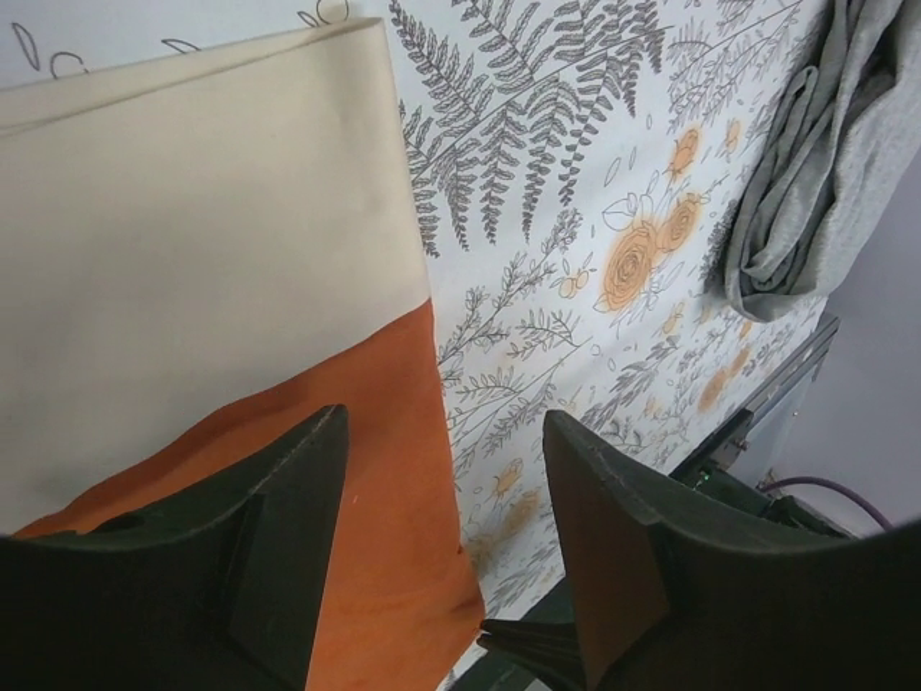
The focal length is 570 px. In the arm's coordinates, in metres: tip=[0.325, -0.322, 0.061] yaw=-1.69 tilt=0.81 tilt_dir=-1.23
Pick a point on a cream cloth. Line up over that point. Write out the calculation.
Cream cloth: at (209, 233)
Going straight down, the gripper lands at: (365, 364)
Error right in the image ≈ -0.036 m
Error up in the image ≈ 0.048 m
Image right, in the arm's axes = (cos(yaw), sin(yaw)) = (cos(-1.69), sin(-1.69)) = (-0.119, -0.993)
Image up, in the arm's axes = (-sin(yaw), cos(yaw)) = (0.993, -0.119)
Move = error right × image right + error up × image up = -0.036 × (-0.119, -0.993) + 0.048 × (0.993, -0.119) = (0.052, 0.030) m
Goal = tip + move = (0.325, -0.322) + (0.052, 0.030) = (0.377, -0.292) m
Length of the move = √(0.052² + 0.030²) = 0.060 m
Lined up before the move (within 0.02 m)? 0.060 ≥ 0.02, so no
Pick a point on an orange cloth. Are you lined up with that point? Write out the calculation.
Orange cloth: at (400, 612)
Going straight down, the gripper lands at: (365, 364)
Error right in the image ≈ 0.006 m
Error up in the image ≈ -0.130 m
Image right, in the arm's axes = (cos(yaw), sin(yaw)) = (cos(-1.69), sin(-1.69)) = (-0.119, -0.993)
Image up, in the arm's axes = (-sin(yaw), cos(yaw)) = (0.993, -0.119)
Move = error right × image right + error up × image up = 0.006 × (-0.119, -0.993) + (-0.130) × (0.993, -0.119) = (-0.130, 0.010) m
Goal = tip + move = (0.325, -0.322) + (-0.130, 0.010) = (0.195, -0.312) m
Length of the move = √((-0.130)² + 0.010²) = 0.130 m
Lined up (within 0.02 m)? 0.130 ≥ 0.02, so no
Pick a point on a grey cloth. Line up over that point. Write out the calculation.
Grey cloth: at (842, 144)
Going straight down, the gripper lands at: (365, 364)
Error right in the image ≈ 0.275 m
Error up in the image ≈ 0.034 m
Image right, in the arm's axes = (cos(yaw), sin(yaw)) = (cos(-1.69), sin(-1.69)) = (-0.119, -0.993)
Image up, in the arm's axes = (-sin(yaw), cos(yaw)) = (0.993, -0.119)
Move = error right × image right + error up × image up = 0.275 × (-0.119, -0.993) + 0.034 × (0.993, -0.119) = (0.001, -0.277) m
Goal = tip + move = (0.325, -0.322) + (0.001, -0.277) = (0.326, -0.599) m
Length of the move = √(0.001² + (-0.277)²) = 0.277 m
Lined up before the move (within 0.02 m)? 0.277 ≥ 0.02, so no
